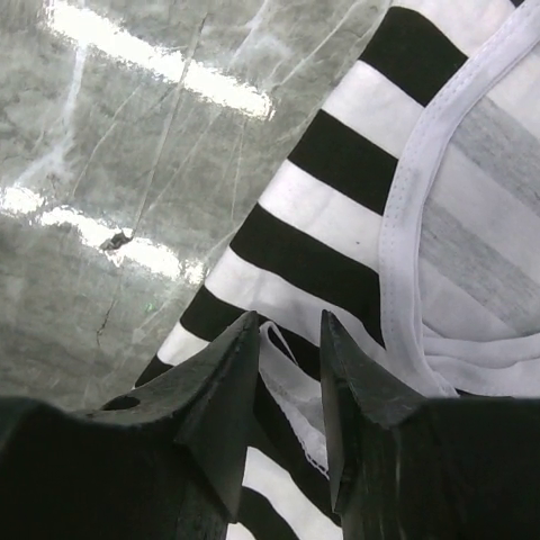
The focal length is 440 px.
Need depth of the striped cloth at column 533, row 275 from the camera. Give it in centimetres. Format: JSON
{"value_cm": 17.2}
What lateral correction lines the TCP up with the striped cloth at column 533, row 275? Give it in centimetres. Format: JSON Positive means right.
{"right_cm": 9.5}
